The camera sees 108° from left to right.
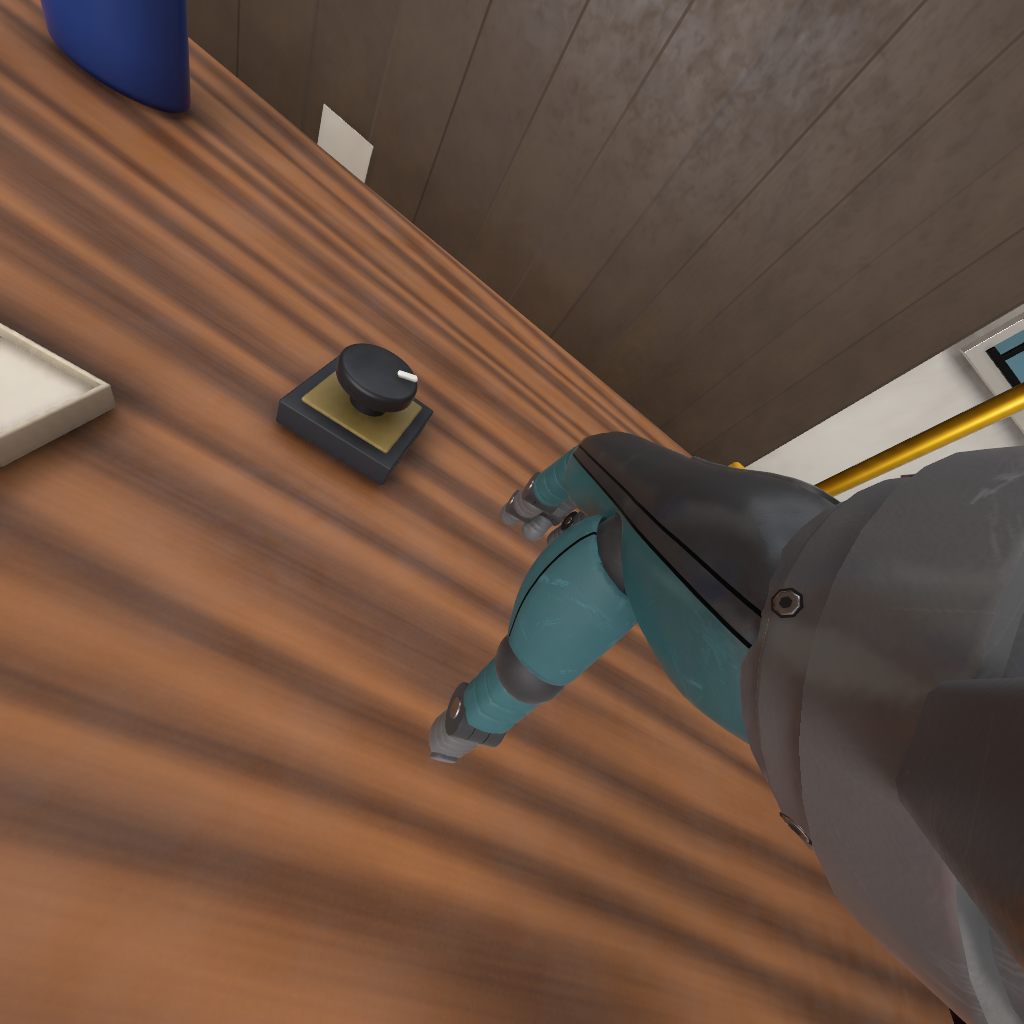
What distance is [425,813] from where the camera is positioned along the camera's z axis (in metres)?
0.22

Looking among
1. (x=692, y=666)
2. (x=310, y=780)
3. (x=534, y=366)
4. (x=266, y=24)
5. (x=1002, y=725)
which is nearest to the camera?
(x=1002, y=725)

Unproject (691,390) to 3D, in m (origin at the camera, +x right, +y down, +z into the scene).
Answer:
(0.769, -0.521, 1.591)

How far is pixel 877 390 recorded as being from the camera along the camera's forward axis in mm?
1530

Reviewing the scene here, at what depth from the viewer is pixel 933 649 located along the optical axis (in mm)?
32

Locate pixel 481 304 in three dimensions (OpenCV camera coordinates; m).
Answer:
(-0.047, -0.321, 0.574)

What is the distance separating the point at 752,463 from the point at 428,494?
203.7cm

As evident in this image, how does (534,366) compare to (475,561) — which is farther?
(534,366)

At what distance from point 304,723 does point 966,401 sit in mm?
2385

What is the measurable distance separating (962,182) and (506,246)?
131.9cm

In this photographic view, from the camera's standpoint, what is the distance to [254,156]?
44.2 cm

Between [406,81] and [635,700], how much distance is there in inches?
69.01

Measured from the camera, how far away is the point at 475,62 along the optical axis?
108.1 centimetres

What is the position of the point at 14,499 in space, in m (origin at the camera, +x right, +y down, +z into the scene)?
(-0.251, -0.006, 0.188)

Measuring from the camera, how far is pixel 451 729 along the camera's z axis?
12.2 centimetres

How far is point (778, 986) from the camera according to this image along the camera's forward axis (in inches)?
11.17

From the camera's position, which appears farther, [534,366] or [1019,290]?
[1019,290]

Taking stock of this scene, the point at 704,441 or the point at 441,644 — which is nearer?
the point at 441,644

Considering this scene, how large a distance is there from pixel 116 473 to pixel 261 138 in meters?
0.52

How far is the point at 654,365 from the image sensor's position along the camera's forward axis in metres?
1.55

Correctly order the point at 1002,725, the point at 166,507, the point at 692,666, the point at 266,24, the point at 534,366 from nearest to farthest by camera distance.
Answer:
the point at 1002,725
the point at 692,666
the point at 166,507
the point at 534,366
the point at 266,24

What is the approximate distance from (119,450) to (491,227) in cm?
151.5

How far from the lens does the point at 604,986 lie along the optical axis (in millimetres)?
222
